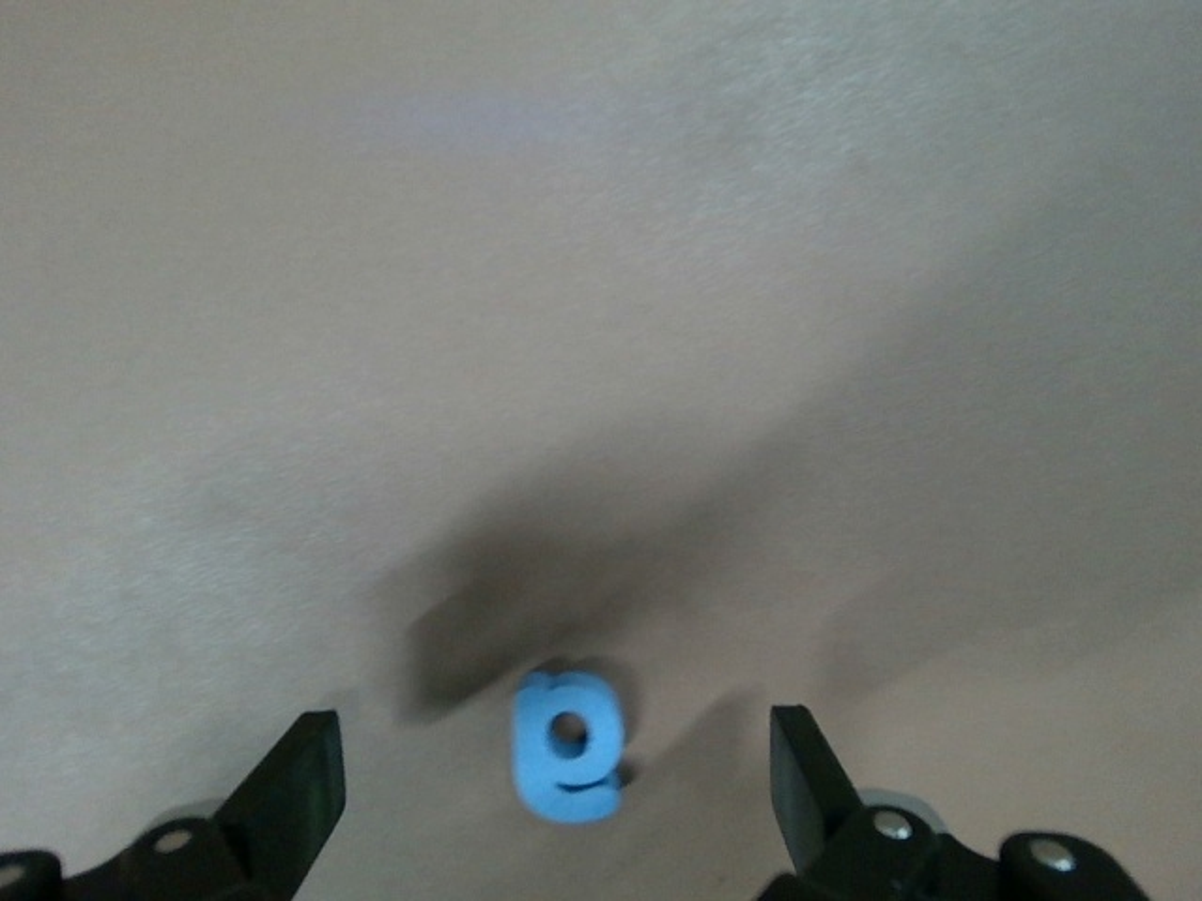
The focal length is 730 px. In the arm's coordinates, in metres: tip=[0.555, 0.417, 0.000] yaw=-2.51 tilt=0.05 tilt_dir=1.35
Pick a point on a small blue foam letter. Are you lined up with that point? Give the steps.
Small blue foam letter: pixel (566, 779)
Where the gripper would land: (557, 717)
Offset right in the image ≈ 0.002 m
Offset up in the image ≈ -0.013 m
Image right, in the arm's axes = (cos(yaw), sin(yaw)) = (cos(-2.51), sin(-2.51)) = (-0.807, -0.590)
Image up, in the arm's axes = (-sin(yaw), cos(yaw)) = (0.590, -0.807)
Move = offset right * image right + offset up * image up = 0.002 * (-0.807, -0.590) + (-0.013) * (0.590, -0.807) = (-0.009, 0.009) m
New position = tip + move = (0.555, 0.417) + (-0.009, 0.009) = (0.546, 0.426) m
Length of the move = sqrt((-0.009)^2 + 0.009^2) = 0.013 m
Lined up (within 0.02 m)? 0.013 < 0.02, so yes
